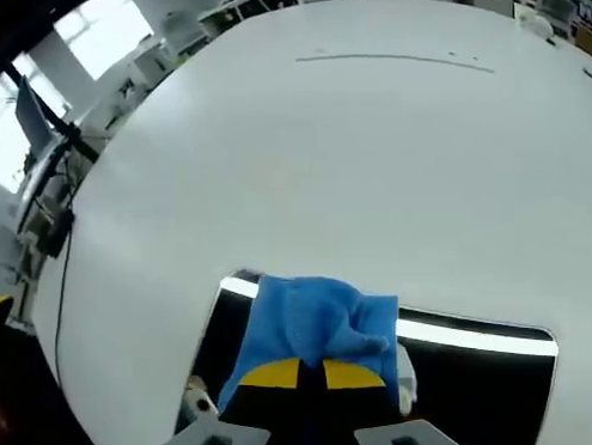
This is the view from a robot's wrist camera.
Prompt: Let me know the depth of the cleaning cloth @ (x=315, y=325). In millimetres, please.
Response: Approximately 99 millimetres.

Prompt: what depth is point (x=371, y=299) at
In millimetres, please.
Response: Maybe 105 millimetres.

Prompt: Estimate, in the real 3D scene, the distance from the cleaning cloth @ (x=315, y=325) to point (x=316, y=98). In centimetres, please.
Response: It comes to 24.1 centimetres.

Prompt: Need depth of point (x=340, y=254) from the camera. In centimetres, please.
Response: It's about 15.7 centimetres away.

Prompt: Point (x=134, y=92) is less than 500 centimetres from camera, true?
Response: yes

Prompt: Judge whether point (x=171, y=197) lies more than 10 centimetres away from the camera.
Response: yes

